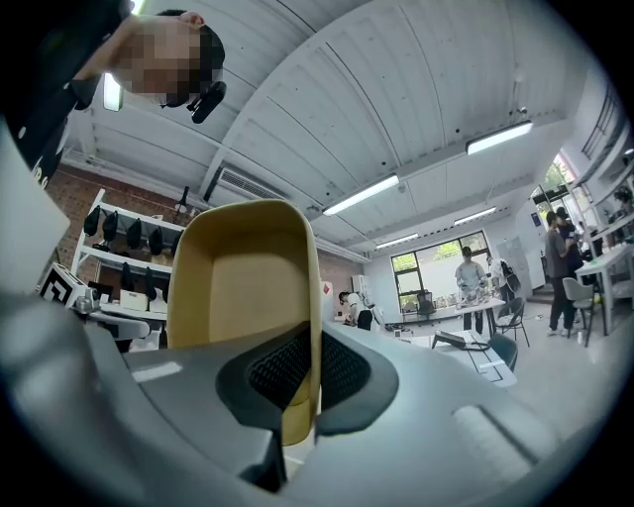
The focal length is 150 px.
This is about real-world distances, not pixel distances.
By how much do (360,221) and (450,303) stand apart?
12.913 feet

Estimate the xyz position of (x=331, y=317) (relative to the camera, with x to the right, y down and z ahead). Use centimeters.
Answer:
(27.9, 124.0, 259.3)

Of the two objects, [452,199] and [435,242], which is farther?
[435,242]

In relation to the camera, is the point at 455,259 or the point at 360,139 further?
the point at 455,259

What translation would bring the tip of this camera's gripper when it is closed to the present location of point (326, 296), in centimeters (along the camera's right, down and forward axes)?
(19.3, 79.4, 251.8)

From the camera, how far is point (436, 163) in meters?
1.557

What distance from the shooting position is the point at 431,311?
3796mm

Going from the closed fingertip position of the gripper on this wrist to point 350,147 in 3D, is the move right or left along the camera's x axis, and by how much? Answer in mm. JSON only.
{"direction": "right", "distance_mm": 436}

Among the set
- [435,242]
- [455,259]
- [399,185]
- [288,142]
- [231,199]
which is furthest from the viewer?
[435,242]

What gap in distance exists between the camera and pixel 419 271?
4.516m

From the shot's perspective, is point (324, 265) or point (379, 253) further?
point (379, 253)

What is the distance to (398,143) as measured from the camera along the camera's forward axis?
5.100 ft

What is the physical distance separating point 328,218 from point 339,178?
3.900 feet

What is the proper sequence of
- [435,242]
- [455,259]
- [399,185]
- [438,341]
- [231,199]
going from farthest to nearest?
[435,242], [455,259], [399,185], [231,199], [438,341]

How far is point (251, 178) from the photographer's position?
2.016 meters

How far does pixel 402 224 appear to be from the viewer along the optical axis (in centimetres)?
348.3

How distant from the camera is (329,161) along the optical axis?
1.859 metres

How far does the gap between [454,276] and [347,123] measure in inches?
204.92

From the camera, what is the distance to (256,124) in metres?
1.268

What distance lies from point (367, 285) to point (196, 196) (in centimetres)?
506.8

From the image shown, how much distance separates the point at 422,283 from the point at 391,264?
1.241 meters

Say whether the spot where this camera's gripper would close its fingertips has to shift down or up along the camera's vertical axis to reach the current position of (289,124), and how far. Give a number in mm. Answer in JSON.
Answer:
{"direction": "up", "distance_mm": 1408}

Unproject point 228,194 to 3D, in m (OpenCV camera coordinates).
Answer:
(-1.211, -0.761, 1.831)

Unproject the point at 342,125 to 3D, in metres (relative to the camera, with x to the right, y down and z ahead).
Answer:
(0.291, -1.384, 1.372)

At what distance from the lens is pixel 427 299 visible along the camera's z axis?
4004 mm

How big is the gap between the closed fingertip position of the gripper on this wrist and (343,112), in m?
1.894

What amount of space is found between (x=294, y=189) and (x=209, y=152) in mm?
1357
